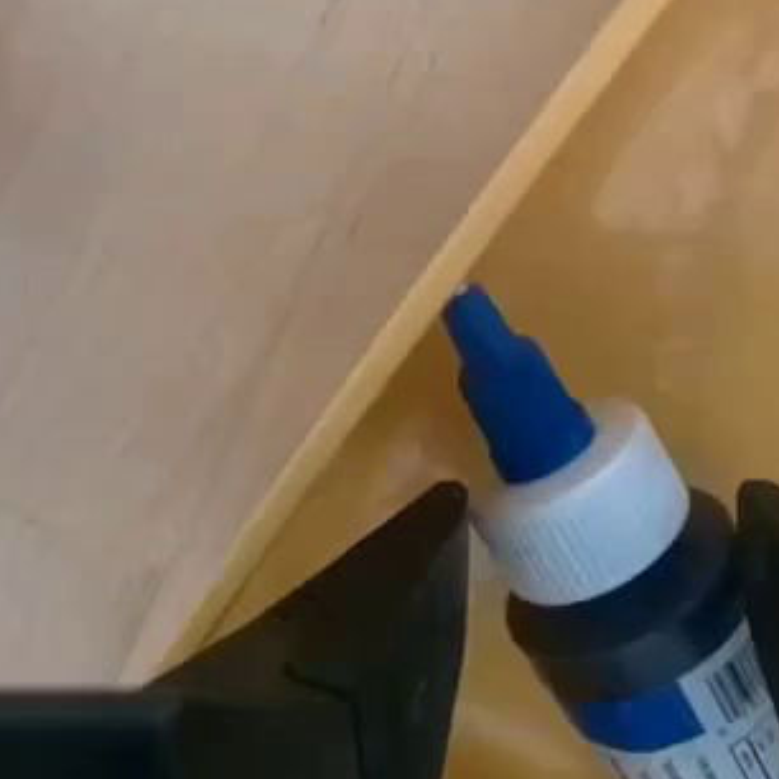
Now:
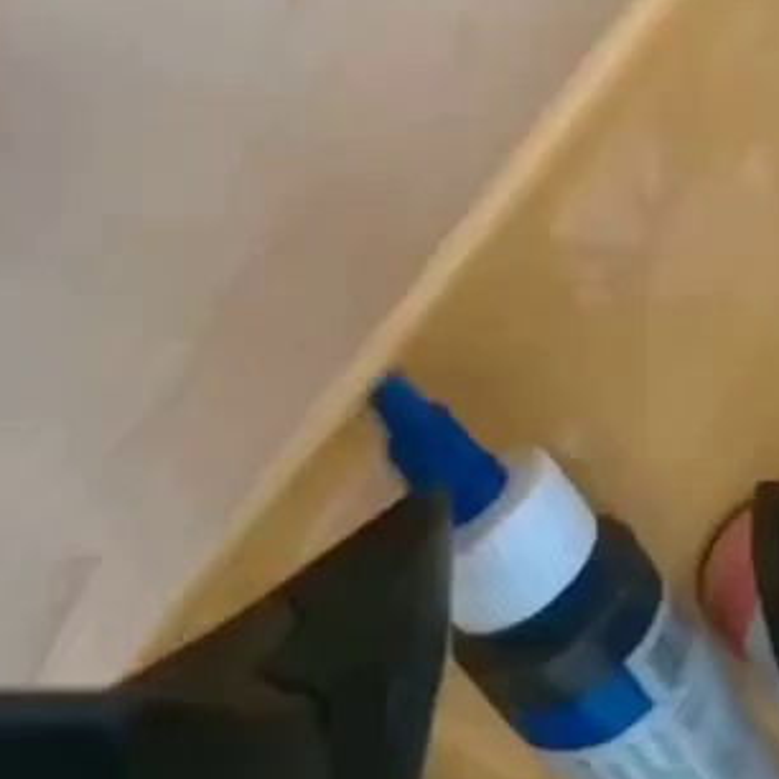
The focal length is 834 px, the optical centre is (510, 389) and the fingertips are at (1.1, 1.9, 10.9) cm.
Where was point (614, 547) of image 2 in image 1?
[703, 526]
